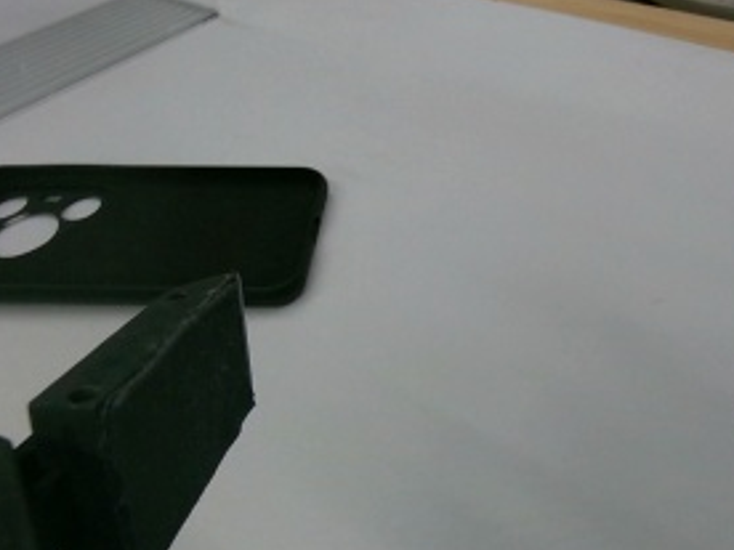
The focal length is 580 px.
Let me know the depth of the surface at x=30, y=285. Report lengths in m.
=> 0.243 m
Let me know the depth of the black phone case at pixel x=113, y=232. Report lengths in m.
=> 0.268 m
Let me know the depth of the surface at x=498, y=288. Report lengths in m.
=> 0.220 m
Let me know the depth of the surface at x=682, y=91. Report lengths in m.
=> 0.299 m
